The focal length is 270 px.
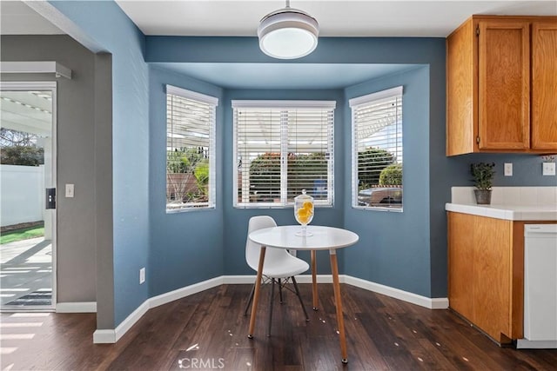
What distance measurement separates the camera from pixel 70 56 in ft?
8.29

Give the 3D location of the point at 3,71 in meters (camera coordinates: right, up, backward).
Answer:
(-2.50, 1.03, -2.46)

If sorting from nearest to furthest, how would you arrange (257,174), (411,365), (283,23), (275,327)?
1. (283,23)
2. (411,365)
3. (275,327)
4. (257,174)

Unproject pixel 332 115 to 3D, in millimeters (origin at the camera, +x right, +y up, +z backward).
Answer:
(650, 845, -3289)

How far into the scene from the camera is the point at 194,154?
3.02m

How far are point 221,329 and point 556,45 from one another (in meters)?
3.70

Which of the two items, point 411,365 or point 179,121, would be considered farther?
point 179,121

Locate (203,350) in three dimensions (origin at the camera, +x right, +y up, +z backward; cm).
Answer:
(-54, -119, -194)

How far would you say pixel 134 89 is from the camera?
238 centimetres

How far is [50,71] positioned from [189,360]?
8.77 feet

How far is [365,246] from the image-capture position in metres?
3.08

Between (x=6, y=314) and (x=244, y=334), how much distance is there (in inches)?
87.4

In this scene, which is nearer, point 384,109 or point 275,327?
point 275,327

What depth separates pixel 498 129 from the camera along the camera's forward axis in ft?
7.58

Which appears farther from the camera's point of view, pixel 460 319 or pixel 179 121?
pixel 179 121

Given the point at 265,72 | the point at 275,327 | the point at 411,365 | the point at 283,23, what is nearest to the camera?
the point at 283,23

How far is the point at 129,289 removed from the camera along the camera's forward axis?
7.48 feet

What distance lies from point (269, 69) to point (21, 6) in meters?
2.02

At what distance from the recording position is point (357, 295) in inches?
113

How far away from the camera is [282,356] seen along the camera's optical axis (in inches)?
73.7

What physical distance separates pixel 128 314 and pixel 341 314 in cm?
174

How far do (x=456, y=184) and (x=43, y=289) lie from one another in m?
4.23

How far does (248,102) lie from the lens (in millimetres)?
3199
